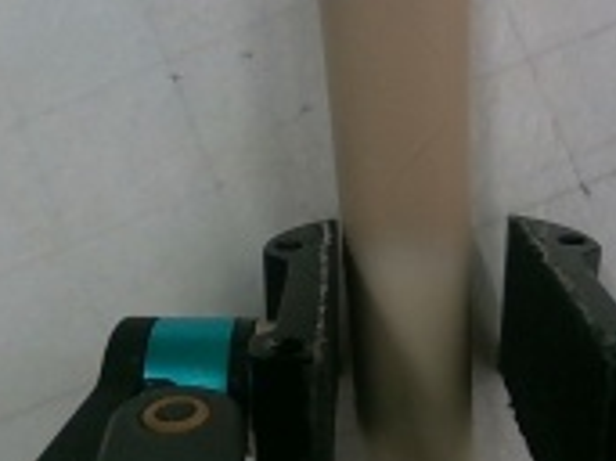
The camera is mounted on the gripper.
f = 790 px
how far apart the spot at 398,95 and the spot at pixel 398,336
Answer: roughly 2.7 centimeters
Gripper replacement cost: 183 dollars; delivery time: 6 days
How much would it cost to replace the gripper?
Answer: Replacing the gripper would cost 183 dollars.
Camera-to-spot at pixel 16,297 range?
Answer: roughly 11.5 centimeters
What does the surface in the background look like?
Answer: It's a pale whitish-grey surface with thin lines and a few small dark marks.
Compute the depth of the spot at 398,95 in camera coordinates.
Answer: roughly 8.8 centimeters
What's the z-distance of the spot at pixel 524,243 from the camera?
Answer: roughly 8.7 centimeters
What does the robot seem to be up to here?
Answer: It seems to be lining up its open gripper around a long beige object, perhaps to grasp it.
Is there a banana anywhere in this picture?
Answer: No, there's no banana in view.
